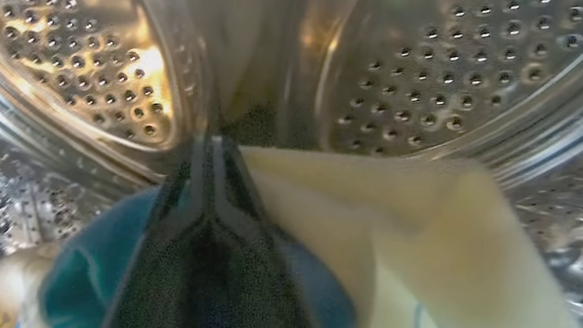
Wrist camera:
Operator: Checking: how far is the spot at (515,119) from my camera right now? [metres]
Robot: 0.303 metres.
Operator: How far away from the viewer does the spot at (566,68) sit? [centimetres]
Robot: Around 28.3 centimetres.
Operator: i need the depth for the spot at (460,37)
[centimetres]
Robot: 28.9 centimetres, roughly.
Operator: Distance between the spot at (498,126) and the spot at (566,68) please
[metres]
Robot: The distance is about 0.048 metres.
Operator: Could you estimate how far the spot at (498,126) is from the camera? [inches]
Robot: It's roughly 12.1 inches from the lens.
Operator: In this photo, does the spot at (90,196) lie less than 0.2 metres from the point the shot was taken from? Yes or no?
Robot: No
